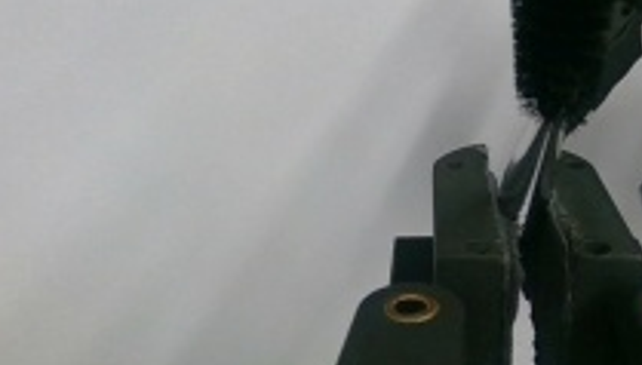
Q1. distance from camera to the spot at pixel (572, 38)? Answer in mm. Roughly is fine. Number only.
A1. 76

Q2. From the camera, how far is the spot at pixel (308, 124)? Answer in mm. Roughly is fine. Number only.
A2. 300

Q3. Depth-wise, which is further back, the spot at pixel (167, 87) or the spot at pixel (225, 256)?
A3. spot at pixel (167, 87)

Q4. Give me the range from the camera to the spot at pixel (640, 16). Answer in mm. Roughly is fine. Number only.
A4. 194

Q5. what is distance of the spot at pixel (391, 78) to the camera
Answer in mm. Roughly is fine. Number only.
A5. 321

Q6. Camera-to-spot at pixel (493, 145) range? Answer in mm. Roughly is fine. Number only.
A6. 300

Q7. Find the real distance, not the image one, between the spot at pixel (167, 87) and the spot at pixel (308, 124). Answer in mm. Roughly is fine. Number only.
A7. 64

